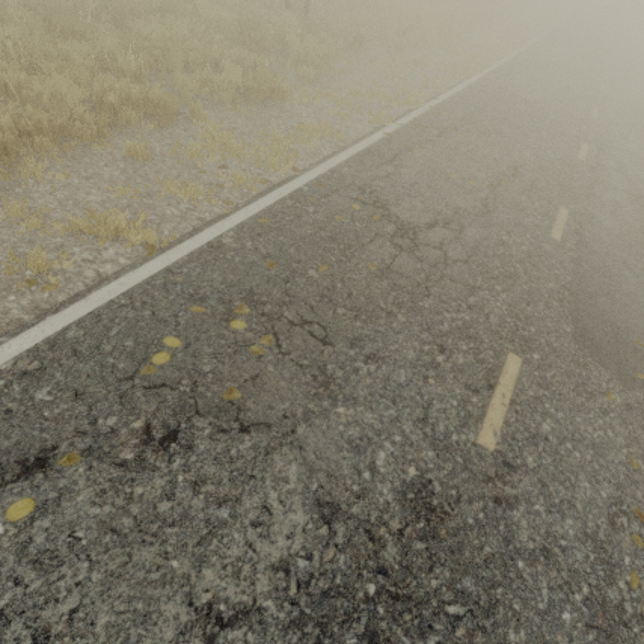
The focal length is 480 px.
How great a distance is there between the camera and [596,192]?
10.1 m

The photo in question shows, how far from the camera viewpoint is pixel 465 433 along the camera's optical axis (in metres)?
4.30

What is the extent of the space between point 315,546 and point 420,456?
1226 millimetres

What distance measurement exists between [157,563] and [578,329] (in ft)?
18.2

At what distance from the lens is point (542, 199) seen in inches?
350

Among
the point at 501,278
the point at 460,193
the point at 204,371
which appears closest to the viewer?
the point at 204,371

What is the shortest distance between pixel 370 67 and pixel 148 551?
12450 millimetres

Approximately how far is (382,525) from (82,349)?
2748mm

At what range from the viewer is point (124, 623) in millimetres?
2693

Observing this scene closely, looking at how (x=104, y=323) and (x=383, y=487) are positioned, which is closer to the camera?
(x=383, y=487)

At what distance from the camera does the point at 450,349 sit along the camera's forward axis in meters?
5.11

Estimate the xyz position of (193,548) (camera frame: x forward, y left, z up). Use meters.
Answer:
(3.06, 0.81, -1.45)

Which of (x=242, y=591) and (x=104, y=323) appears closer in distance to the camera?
(x=242, y=591)

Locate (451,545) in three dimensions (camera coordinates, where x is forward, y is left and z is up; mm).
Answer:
(3470, -987, -1695)

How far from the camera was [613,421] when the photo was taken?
16.4ft

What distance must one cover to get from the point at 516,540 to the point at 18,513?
3.49 metres

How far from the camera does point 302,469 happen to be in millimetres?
3642

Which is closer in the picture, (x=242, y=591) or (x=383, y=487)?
(x=242, y=591)

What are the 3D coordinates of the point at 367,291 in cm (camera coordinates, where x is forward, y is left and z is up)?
(548, -53, 32)

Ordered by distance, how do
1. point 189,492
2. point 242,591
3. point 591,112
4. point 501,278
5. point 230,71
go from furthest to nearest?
point 591,112 > point 230,71 > point 501,278 > point 189,492 > point 242,591

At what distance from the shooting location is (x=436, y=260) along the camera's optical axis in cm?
634

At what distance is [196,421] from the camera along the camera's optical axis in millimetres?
3757
